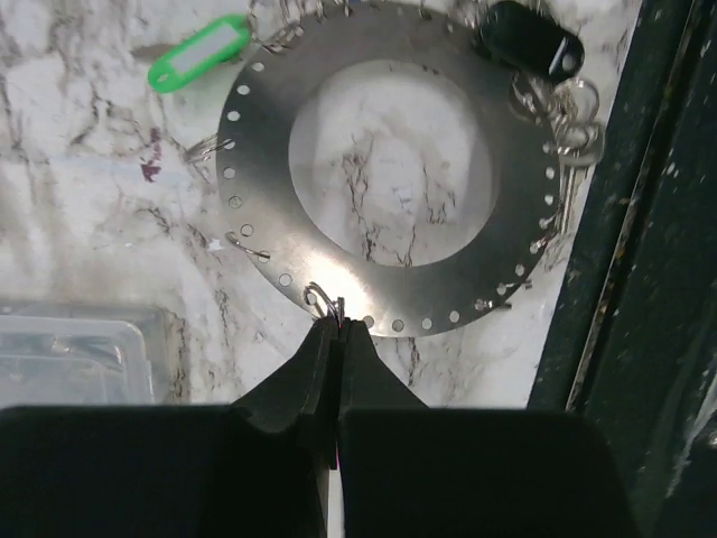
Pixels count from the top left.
**If the image centre were the origin and the x-axis pointed right, would the keys at x=569, y=121's x value be positive or negative?**
positive

**In image coordinates where y increases downward, which object has the smaller y value: the keys at x=569, y=121 or the black fob?**
the black fob

**If this photo were mirrored top-to-bottom, would the green-tagged key at x=199, y=53 appear on the left or right of the keys at x=569, y=121?**
left

**If the arm must approach the green-tagged key at x=199, y=53 from the side without crossing over the black fob in the image, should it come from the left or right?**
left

**In the picture, is moving to the black fob from the centre a move away from or towards the left edge?**
away from

